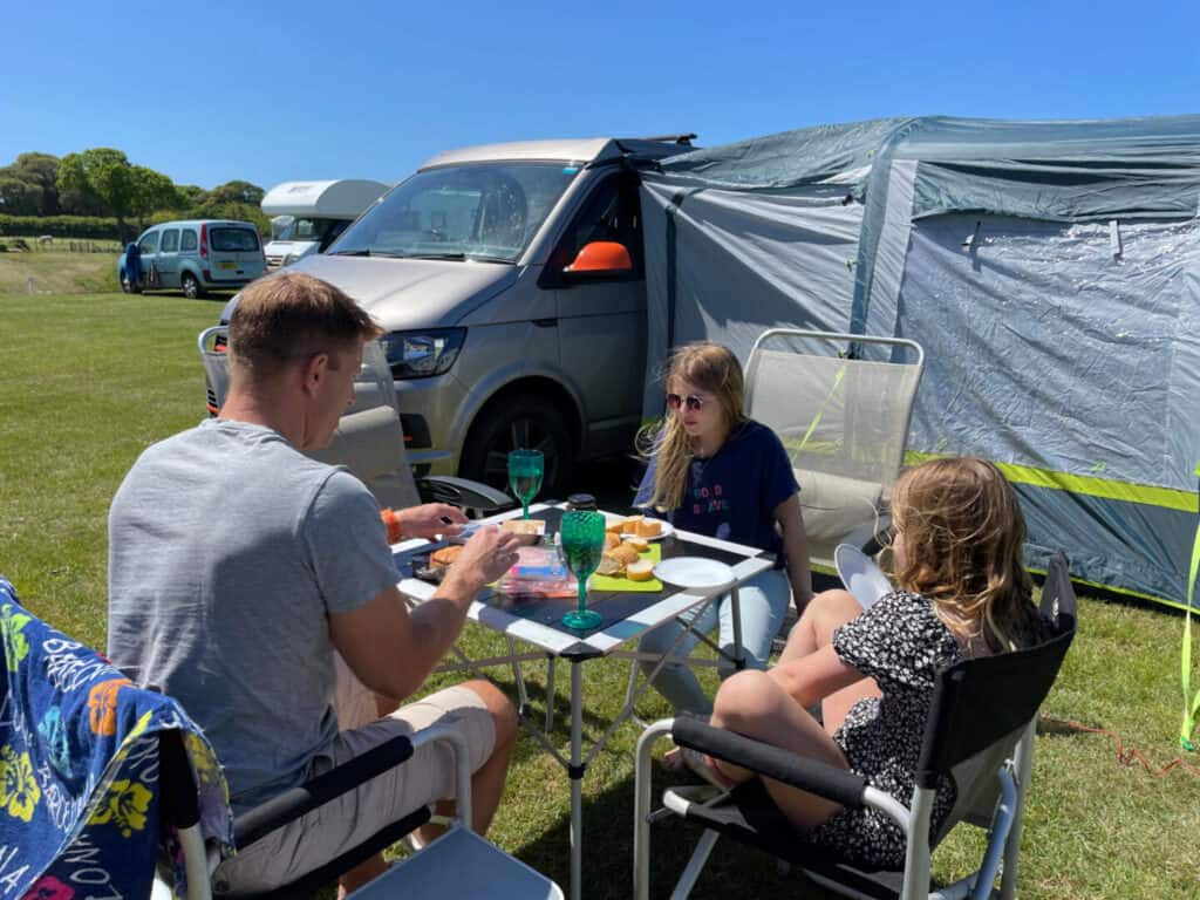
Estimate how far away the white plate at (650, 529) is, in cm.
253.7
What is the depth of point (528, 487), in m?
2.434
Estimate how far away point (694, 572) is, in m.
2.223
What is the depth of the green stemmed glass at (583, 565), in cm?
188.8
